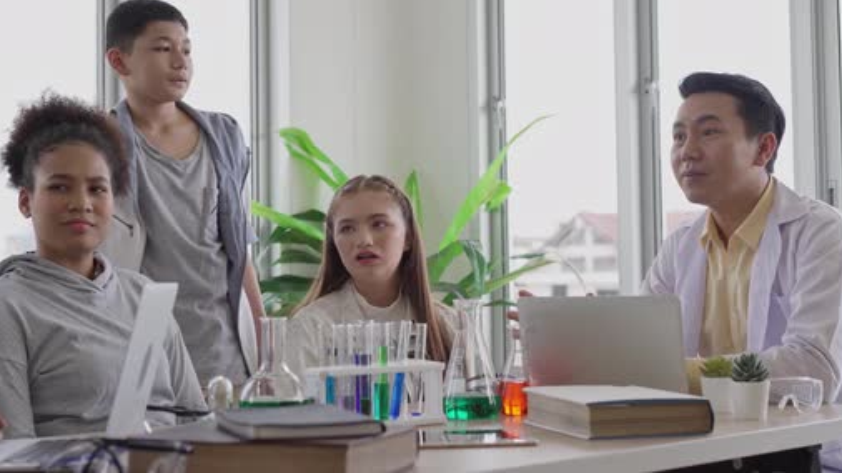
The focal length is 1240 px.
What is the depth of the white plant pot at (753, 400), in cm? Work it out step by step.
Edge pixels: (750, 381), (750, 420)
Physical span ≈ 6.5 cm
Apparent span = 420 − 381 = 39 px
Depth = focal length × physical span ÷ apparent span = 1240 × 6.5 ÷ 39 = 206.7 cm
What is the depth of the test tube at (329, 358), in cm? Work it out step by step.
Edge pixels: (330, 323), (329, 404)
Physical span ≈ 12.7 cm
Apparent span = √((330 − 329)² + (404 − 323)²) = 81 px
Depth = focal length × physical span ÷ apparent span = 1240 × 12.7 ÷ 81 = 194.4 cm
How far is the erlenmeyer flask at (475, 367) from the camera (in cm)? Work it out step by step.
Edge pixels: (472, 299), (471, 421)
Physical span ≈ 20.5 cm
Apparent span = √((472 − 471)² + (421 − 299)²) = 122 px
Depth = focal length × physical span ÷ apparent span = 1240 × 20.5 ÷ 122 = 208.4 cm
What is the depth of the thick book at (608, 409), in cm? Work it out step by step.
Edge pixels: (526, 413), (713, 412)
Physical span ≈ 28.0 cm
Apparent span = √((713 − 526)² + (413 − 412)²) = 187 px
Depth = focal length × physical span ÷ apparent span = 1240 × 28.0 ÷ 187 = 185.7 cm
